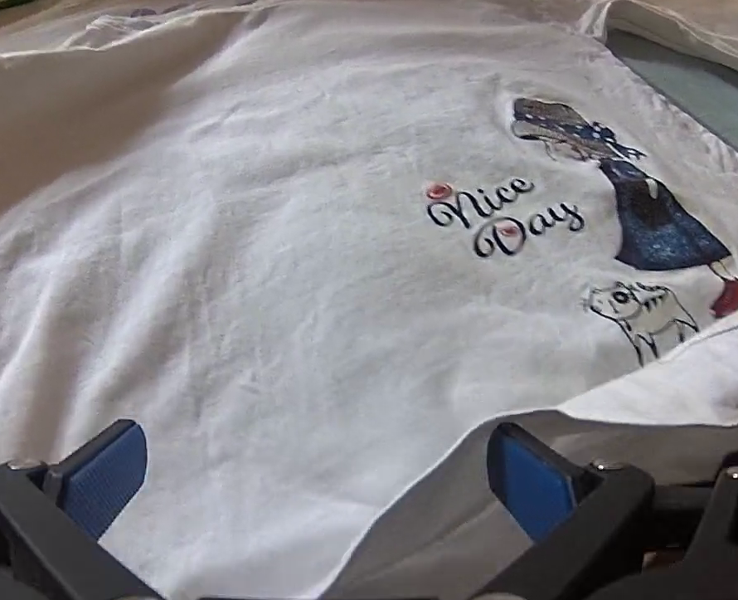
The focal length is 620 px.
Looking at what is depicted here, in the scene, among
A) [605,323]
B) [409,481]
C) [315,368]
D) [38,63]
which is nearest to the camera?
[409,481]

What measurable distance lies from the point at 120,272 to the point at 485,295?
0.518ft

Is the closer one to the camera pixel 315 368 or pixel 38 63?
pixel 315 368

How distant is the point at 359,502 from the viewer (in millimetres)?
196

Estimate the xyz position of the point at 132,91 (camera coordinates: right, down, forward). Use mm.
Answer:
(-147, -131, 350)

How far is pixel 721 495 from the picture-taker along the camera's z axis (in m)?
0.083

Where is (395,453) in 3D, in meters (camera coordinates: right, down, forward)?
(0.010, 0.053, 0.209)

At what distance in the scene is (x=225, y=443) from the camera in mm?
206

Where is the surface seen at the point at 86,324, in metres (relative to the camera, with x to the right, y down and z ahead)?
(-0.114, 0.011, 0.233)

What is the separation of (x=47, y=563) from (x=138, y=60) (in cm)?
36.0

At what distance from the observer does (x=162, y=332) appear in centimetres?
23.4

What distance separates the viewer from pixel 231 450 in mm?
205

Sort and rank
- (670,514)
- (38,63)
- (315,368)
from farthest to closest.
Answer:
(38,63), (315,368), (670,514)

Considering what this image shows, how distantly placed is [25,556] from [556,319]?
226 mm

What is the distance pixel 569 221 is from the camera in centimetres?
29.8

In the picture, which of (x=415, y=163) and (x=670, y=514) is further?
(x=415, y=163)

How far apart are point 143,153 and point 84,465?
0.240 m

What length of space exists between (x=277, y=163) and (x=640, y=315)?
0.633 ft

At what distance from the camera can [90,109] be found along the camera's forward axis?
1.095 feet

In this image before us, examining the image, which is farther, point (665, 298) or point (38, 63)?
point (38, 63)

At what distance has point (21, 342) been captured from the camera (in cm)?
22.4

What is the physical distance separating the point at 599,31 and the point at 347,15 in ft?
0.680

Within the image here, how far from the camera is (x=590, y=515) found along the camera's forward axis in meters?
0.084
